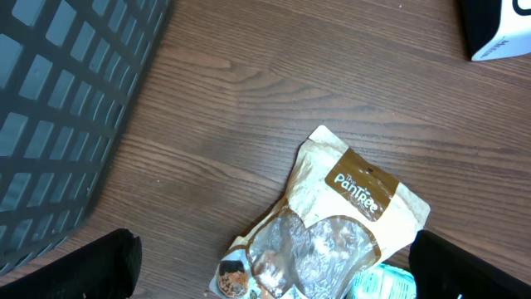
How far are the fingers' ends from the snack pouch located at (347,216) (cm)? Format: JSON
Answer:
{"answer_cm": 21}
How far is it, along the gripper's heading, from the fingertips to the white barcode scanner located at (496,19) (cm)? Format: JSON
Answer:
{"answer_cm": 26}
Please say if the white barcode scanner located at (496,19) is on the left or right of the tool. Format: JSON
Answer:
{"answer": "right"}
